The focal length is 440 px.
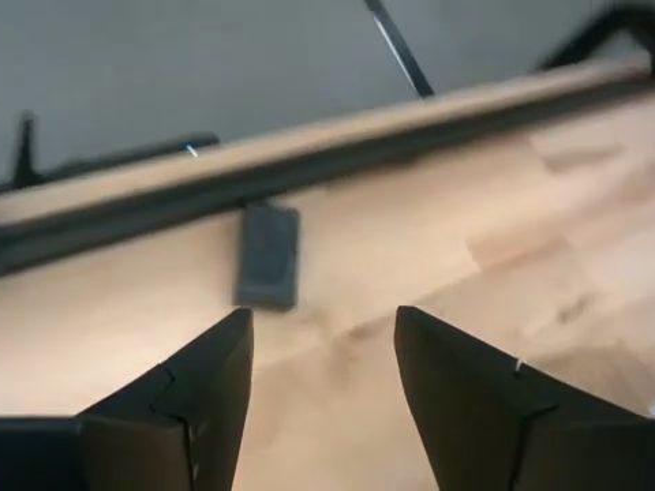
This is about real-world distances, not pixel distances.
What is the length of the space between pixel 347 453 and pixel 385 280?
0.358ft

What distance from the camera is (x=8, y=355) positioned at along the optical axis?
0.21 metres

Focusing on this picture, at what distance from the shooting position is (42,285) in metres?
0.22

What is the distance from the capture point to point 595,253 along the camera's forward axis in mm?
370

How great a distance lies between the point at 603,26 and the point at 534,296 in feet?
1.04

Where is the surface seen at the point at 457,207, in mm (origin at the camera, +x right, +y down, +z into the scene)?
(97, -28, 341)

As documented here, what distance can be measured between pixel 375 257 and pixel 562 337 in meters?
0.15

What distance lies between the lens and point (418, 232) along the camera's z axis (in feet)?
1.05

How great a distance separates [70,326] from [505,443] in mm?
226

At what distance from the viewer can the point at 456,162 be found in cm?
35.9

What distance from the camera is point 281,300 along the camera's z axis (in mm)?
252

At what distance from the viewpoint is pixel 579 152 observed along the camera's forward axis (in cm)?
41.1

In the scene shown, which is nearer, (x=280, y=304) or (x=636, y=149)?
(x=280, y=304)

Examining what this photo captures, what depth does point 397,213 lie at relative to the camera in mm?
322

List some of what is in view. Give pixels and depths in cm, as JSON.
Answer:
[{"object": "frame rail", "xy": [123, 217], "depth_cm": 24.4}]

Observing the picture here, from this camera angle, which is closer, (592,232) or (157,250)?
(157,250)

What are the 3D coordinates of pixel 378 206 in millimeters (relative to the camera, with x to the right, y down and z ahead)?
(36, -27, 318)

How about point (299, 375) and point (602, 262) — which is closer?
point (299, 375)
